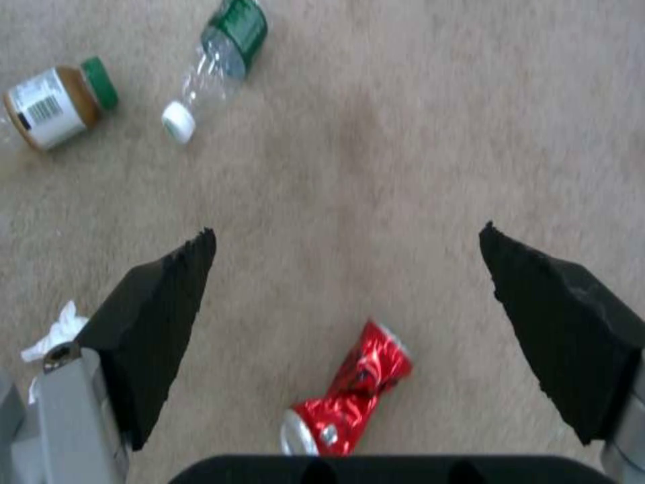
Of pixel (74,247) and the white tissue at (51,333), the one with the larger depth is pixel (74,247).
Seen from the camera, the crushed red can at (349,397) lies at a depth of 28.2 cm.
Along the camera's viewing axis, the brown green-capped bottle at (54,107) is 33.7 cm out.
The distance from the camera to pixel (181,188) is 36.9 cm.
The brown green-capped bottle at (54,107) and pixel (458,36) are 50.5 cm apart.
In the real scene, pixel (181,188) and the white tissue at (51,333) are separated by 15.7 cm, point to point.
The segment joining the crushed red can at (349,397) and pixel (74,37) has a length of 47.7 cm.
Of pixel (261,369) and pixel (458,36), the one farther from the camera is pixel (458,36).
